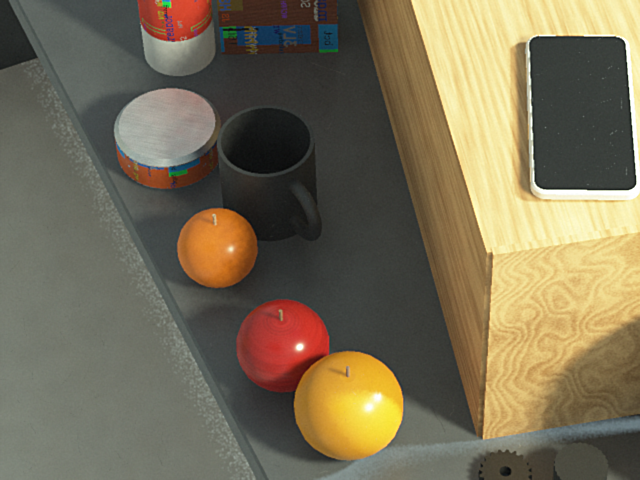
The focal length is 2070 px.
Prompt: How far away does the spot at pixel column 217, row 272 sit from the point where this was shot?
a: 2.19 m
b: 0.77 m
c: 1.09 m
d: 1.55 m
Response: d

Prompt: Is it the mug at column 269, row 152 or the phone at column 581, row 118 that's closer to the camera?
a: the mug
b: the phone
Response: b

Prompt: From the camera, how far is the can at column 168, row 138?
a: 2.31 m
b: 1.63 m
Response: b

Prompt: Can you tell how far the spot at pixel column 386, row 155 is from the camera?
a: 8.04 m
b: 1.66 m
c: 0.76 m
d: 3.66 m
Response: b

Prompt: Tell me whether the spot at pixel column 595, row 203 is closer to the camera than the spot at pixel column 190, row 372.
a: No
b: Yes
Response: b

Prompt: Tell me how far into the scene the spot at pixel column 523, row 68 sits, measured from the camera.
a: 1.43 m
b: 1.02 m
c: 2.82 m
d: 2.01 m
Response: a

